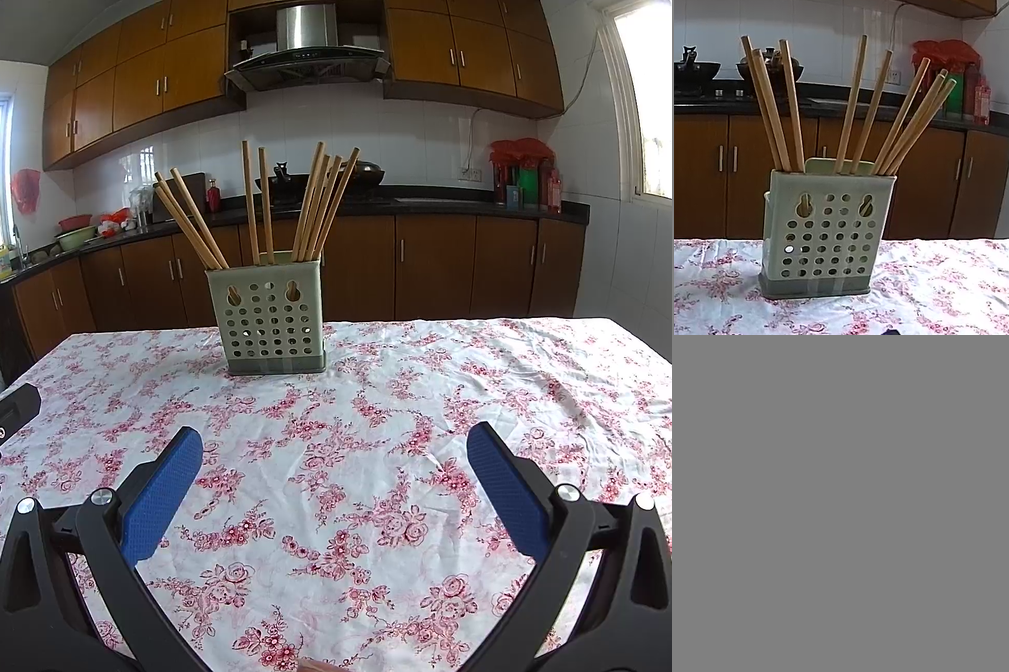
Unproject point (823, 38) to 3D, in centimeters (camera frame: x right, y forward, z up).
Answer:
(-6.5, 208.3, 75.4)

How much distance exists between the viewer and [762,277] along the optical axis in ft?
1.300

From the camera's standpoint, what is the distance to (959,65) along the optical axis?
213.0 cm

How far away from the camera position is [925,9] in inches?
89.32

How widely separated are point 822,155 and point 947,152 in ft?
2.177

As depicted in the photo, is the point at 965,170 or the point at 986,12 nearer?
the point at 965,170

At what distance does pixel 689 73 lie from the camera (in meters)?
1.502

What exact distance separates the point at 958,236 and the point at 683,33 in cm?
185.1

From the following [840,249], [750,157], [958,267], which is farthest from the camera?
[750,157]

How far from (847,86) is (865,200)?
6.119 feet

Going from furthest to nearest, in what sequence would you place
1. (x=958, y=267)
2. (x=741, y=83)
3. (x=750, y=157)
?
(x=741, y=83), (x=750, y=157), (x=958, y=267)

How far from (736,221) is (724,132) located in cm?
39.3

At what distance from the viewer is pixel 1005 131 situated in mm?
1939

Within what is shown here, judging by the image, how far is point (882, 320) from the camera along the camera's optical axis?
1.219 feet

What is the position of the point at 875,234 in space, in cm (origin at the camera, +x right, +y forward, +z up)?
(3.9, 40.7, -7.2)

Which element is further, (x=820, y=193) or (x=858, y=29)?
(x=858, y=29)

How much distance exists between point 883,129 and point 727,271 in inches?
52.99

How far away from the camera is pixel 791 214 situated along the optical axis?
0.360 meters

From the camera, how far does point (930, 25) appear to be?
2303mm

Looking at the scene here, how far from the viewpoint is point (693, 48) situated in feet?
4.751

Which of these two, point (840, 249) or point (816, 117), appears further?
point (816, 117)

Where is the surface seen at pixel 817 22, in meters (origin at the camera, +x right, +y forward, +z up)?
(-0.090, 2.053, 0.844)

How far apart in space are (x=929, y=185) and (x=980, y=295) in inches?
55.01
